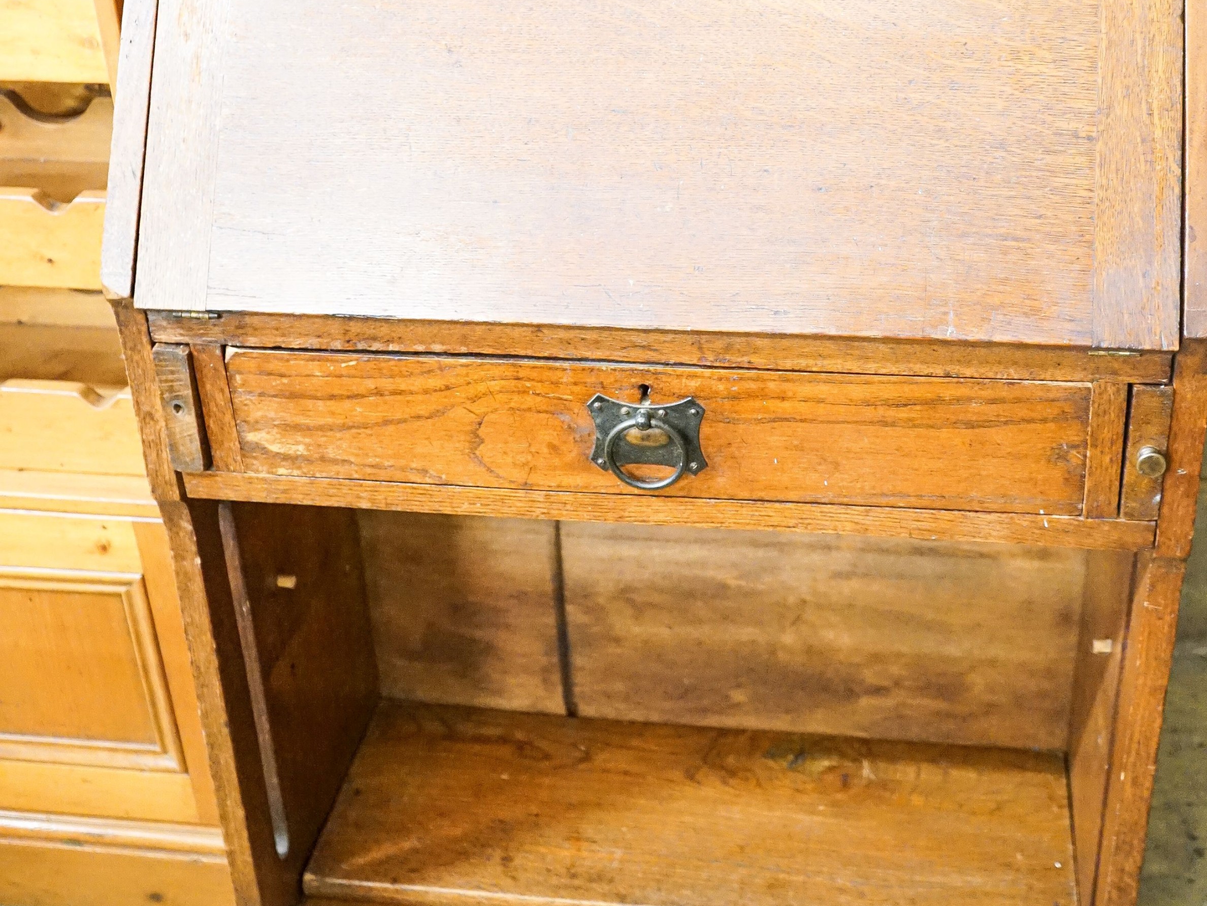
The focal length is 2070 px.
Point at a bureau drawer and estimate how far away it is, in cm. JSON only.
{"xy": [732, 431], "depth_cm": 146.7}
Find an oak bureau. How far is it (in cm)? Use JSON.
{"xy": [685, 227], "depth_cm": 144.3}
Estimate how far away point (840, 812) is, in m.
1.924
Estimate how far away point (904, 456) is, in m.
1.457
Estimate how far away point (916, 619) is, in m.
1.954
